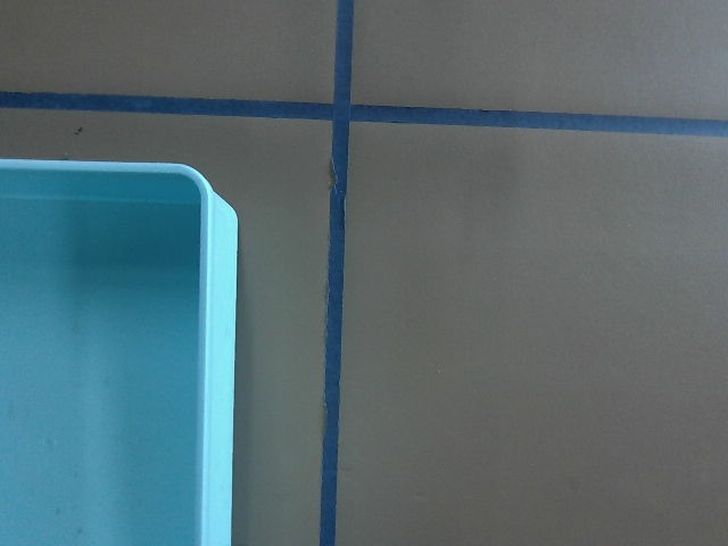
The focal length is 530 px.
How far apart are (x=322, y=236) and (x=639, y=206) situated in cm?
20.3

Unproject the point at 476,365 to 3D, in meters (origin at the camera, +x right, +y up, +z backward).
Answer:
(0.071, -0.061, -0.339)

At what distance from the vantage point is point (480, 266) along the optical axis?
33.5 centimetres

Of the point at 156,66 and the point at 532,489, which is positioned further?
the point at 532,489

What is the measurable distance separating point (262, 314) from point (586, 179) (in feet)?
0.730

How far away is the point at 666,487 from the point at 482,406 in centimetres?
13.5

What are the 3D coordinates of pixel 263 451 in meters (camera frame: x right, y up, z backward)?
(-0.065, -0.115, -0.337)

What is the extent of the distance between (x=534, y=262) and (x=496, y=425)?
0.357ft

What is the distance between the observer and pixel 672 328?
341 mm

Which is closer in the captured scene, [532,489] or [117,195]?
[117,195]

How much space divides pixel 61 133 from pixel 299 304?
0.179m

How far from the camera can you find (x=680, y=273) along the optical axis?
0.339 metres

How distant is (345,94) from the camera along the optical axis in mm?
326

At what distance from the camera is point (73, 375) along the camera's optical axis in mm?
327

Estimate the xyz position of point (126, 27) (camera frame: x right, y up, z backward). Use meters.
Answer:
(-0.146, 0.149, -0.320)

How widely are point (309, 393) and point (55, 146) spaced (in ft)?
0.720

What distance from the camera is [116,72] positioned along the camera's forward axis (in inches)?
12.65

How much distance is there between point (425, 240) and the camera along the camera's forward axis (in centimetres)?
33.3

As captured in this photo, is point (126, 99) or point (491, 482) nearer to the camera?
point (126, 99)

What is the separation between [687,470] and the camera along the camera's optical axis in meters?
0.347

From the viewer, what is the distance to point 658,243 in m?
0.338
